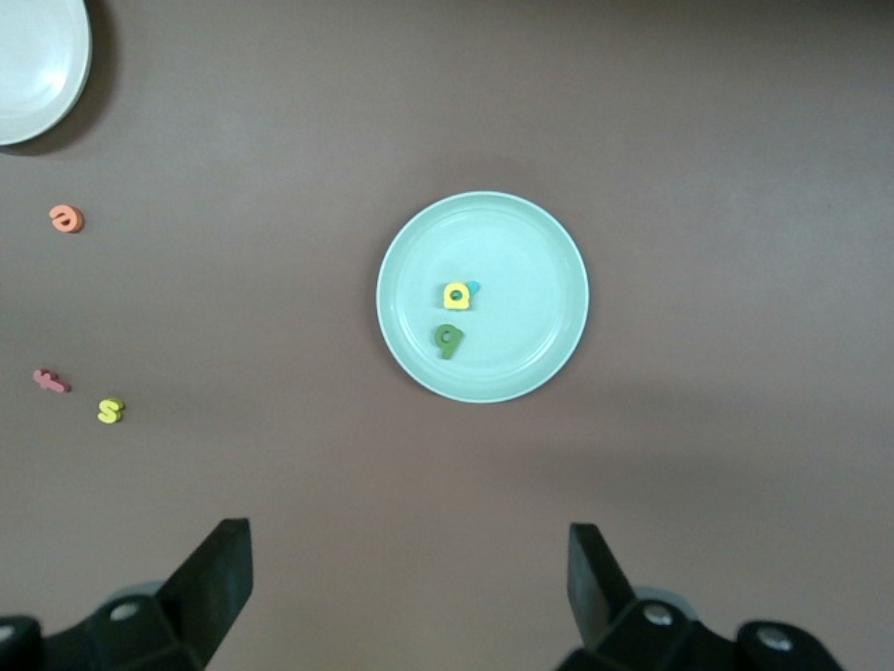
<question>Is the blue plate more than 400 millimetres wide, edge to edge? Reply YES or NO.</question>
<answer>NO</answer>
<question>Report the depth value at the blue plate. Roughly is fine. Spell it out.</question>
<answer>Five hundred fifteen millimetres</answer>
